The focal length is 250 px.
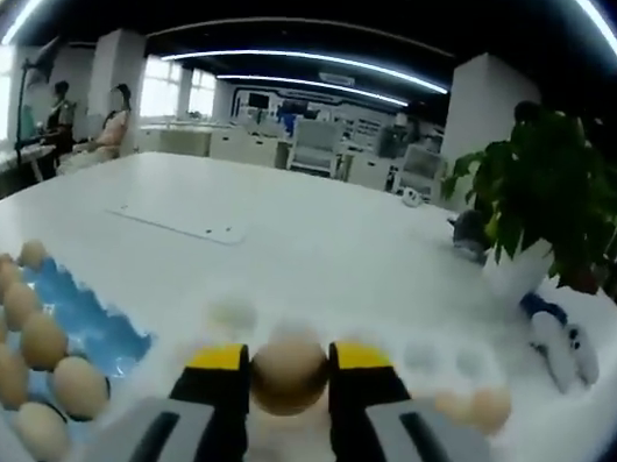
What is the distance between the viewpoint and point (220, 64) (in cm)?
468.5

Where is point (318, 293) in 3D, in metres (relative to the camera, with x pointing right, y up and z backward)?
(0.011, -0.069, -0.263)

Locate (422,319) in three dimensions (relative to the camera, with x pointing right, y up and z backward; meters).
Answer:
(0.132, -0.101, -0.247)

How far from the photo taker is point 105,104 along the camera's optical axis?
2.415 meters

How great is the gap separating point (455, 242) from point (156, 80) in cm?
587.7

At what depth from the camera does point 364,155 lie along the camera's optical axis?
2.359m

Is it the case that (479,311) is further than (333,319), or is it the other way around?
(479,311)

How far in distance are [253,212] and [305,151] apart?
1.954 metres

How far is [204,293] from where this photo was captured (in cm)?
22.4

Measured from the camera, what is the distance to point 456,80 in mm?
2514

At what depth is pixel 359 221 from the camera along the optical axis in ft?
1.665

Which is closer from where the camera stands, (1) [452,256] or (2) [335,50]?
(1) [452,256]

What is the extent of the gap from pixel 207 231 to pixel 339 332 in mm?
240

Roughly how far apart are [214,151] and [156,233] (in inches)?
93.16

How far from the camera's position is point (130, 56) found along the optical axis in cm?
244.6

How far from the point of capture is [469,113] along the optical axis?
2.228 meters

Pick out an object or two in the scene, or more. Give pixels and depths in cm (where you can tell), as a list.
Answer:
- blue egg tray (106, 333): 12.3 cm
- green potted plant (537, 193)
- brown egg (289, 377): 8.8 cm
- white tray (426, 376): 17.0 cm

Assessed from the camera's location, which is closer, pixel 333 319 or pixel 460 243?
pixel 333 319
